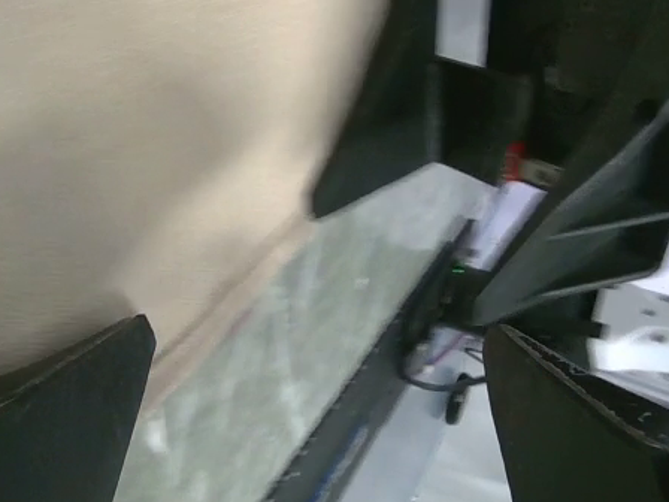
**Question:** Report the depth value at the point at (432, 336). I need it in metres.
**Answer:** 0.539 m

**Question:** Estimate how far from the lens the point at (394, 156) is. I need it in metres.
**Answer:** 0.261 m

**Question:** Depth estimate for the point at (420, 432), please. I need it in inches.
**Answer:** 29.9 in

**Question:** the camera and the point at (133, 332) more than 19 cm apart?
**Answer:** no

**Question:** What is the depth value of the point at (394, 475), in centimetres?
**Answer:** 66.7 cm

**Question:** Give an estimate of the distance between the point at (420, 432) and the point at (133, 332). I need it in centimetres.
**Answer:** 67.7 cm

